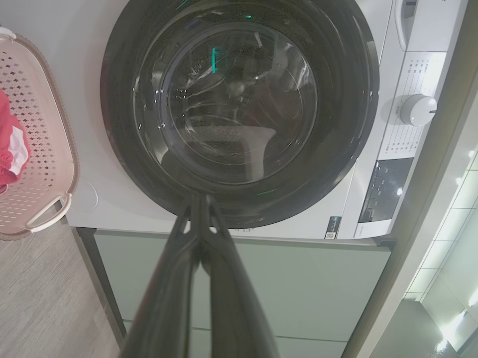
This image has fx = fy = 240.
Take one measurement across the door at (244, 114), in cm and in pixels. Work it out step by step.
True span ≈ 49.3 cm
Opposite edges: (103, 114), (375, 114)
Apparent span = 375 - 103 = 272 px
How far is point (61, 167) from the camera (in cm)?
52.3
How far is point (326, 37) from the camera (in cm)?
37.9
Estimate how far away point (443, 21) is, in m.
0.393
